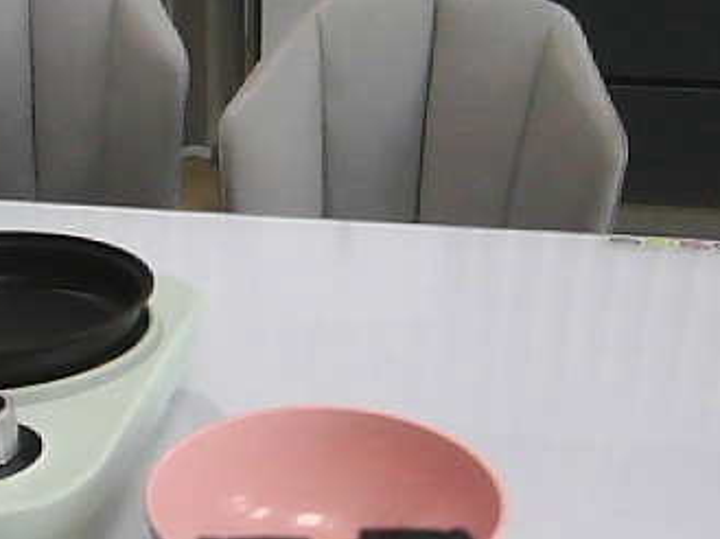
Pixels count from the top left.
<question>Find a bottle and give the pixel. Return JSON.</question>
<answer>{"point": null}</answer>
<question>Point to a pink bowl, then give the depth in cm. Return JSON.</question>
<answer>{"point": [329, 474], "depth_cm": 44}</answer>
